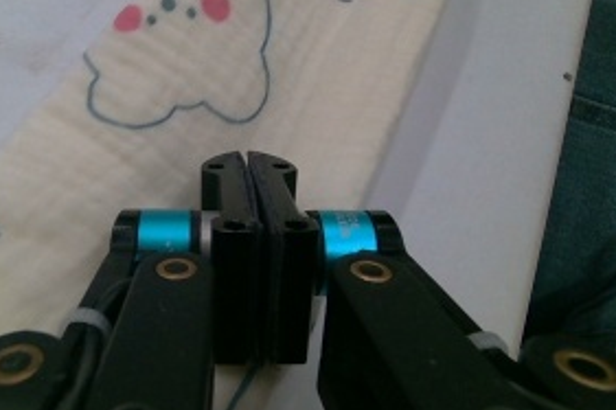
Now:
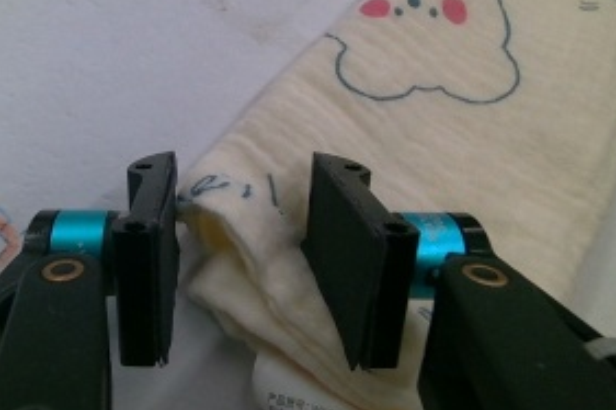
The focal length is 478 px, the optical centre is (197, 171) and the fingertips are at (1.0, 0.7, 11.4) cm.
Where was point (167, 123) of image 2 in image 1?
out of view
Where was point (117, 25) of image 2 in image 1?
out of view
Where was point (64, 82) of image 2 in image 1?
out of view
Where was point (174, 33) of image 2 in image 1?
out of view
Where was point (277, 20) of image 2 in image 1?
[55, 43]
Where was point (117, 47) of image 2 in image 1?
out of view
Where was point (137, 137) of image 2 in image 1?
out of view
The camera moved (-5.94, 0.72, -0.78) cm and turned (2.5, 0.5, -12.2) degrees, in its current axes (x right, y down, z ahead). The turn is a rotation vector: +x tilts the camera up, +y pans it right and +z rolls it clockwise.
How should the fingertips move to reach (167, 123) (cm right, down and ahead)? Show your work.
Match in image 1: out of view, so can't triangulate
Estimated depth ≈ 12.5 cm
Right of the camera = (x - centre x) × depth / focal length = (167 - 197) × 12.5 / 478 = -0.8 cm
Down from the camera = (y - centre y) × depth / focal length = (123 - 171) × 12.5 / 478 = -1.3 cm
From the fingertips = (right, down, depth) - fingertips = (-0.8, -1.3, 12.5) - (1.0, 0.7, 11.4) = (-1.8, -2.0, 1.1) cm
Between the fingers? no
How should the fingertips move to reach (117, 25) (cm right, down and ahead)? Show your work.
Match in image 1: out of view, so can't triangulate
Estimated depth ≈ 13.7 cm
Right of the camera = (x - centre x) × depth / focal length = (117 - 197) × 13.7 / 478 = -2.3 cm
Down from the camera = (y - centre y) × depth / focal length = (25 - 171) × 13.7 / 478 = -4.2 cm
From the fingertips = (right, down, depth) - fingertips = (-2.3, -4.2, 13.7) - (1.0, 0.7, 11.4) = (-3.3, -4.9, 2.3) cm
Between the fingers? no
